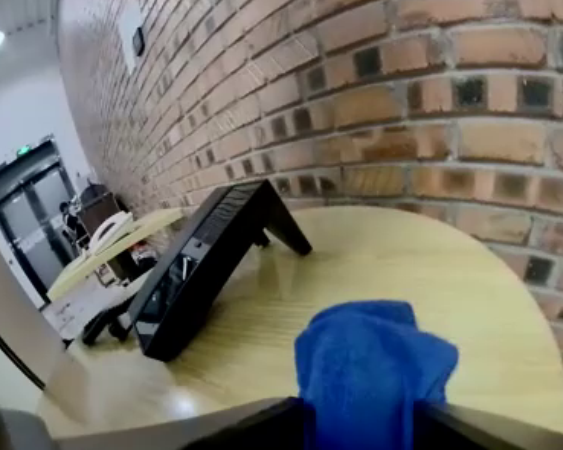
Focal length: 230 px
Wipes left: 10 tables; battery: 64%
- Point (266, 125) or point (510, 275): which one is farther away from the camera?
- Point (266, 125)
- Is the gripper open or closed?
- The gripper looks closed around the blue cloth.
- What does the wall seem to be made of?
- The wall seems to be made of bricks.
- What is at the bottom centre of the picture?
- It is a piece of blue cloth.
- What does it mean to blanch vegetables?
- Boil briefly, then chill in cold water
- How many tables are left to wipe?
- 10 tables
